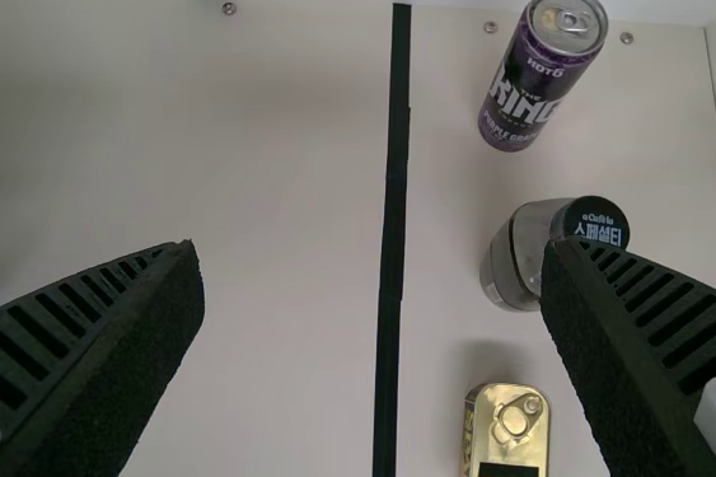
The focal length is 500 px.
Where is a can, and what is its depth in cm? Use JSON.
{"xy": [561, 31], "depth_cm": 32.2}
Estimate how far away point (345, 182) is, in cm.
44.2
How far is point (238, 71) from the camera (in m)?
0.465
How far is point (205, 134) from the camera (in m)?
0.446
